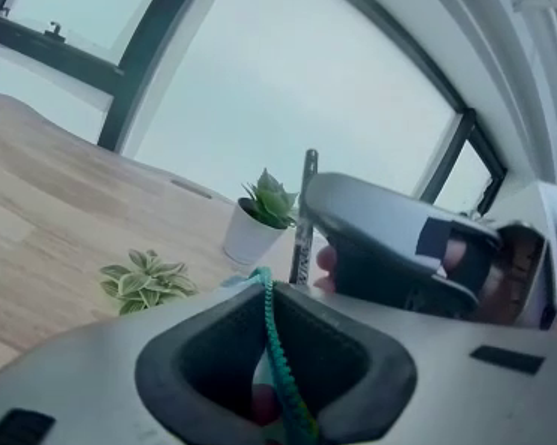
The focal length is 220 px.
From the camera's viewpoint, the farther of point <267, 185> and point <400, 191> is point <400, 191>.
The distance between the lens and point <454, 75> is 91.6 centimeters.
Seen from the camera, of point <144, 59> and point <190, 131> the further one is point <190, 131>.
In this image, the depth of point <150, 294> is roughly 17.5 centimeters.
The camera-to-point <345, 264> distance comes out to 13.2 centimeters.
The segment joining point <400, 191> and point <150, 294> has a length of 145.5 centimeters.
